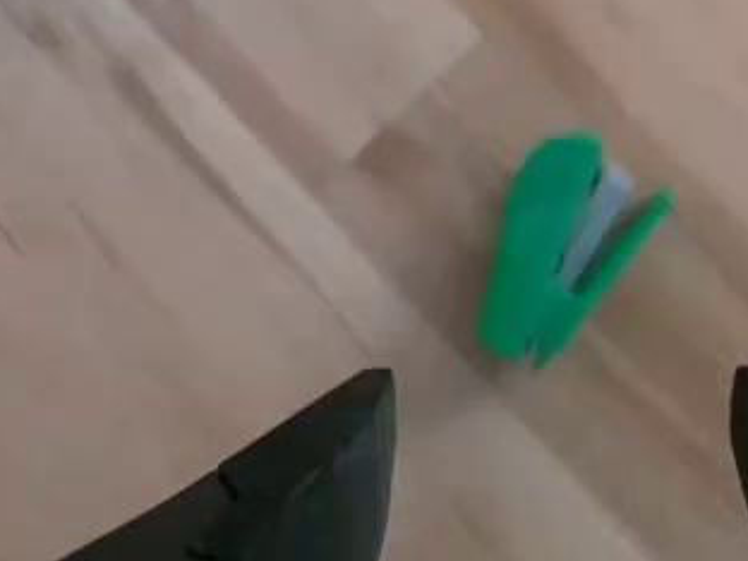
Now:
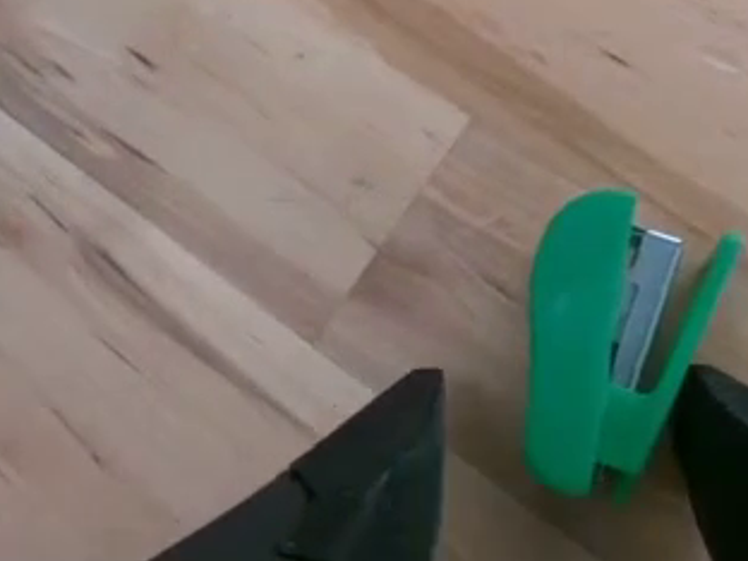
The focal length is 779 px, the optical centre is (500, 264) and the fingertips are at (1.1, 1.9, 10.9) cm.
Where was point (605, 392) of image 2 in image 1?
[547, 291]
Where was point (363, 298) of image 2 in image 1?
[362, 168]
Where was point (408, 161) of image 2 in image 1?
[422, 60]
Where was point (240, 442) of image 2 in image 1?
[241, 270]
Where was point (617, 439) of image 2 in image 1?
[549, 325]
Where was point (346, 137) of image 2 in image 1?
[371, 25]
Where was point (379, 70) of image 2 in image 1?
out of view
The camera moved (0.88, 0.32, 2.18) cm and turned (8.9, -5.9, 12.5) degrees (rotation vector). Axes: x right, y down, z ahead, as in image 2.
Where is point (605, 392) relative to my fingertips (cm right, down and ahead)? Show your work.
Same point in image 1: (547, 291)
Lens distortion: small
Corrected for the turn = (547, 291) rotated by (-8.9, 5.9, -12.5) degrees = (648, 394)
Parallax in x = 648 - 605 = 43 px
Pixels from centre = 648 - 500 = 148 px
Depth = (focal length * move right - pixels from centre * move ahead) / parallax = (779 * 0.88 - 148 * 2.18) / 43 = (685.52 - 322.64) / 43 = 362.88 / 43 = 8.4 cm
Right of the camera = (x - centre x) * depth / focal length = (605 - 500) * 8.4 / 779 = 1.1 cm
Down from the camera = (y - centre y) * depth / focal length = (392 - 264) * 8.4 / 779 = 1.4 cm
From the fingertips = (right, down, depth) - fingertips = (1.1, 1.4, 8.4) - (1.1, 1.9, 10.9) = (0.0, -0.5, -2.5) cm
If I closed now, would that point be between the fingertips? maybe
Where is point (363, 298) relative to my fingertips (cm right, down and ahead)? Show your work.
Same point in image 1: (362, 168)
Lens distortion: small
Corrected for the turn = (362, 168) rotated by (-8.9, 5.9, -12.5) degrees = (439, 312)
Parallax in x = 439 - 363 = 76 px
Pixels from centre = 439 - 500 = -61 px
Depth = (focal length * move right - pixels from centre * move ahead) / parallax = (779 * 0.88 - (-61) * 2.18) / 76 = (685.52 - (-132.98)) / 76 = 818.5 / 76 = 10.8 cm
Right of the camera = (x - centre x) * depth / focal length = (363 - 500) * 10.8 / 779 = -1.9 cm
Down from the camera = (y - centre y) * depth / focal length = (298 - 264) * 10.8 / 779 = 0.5 cm
From the fingertips = (right, down, depth) - fingertips = (-1.9, 0.5, 10.8) - (1.1, 1.9, 10.9) = (-3.0, -1.4, -0.1) cm
If I closed now, would that point be between the fingertips? maybe
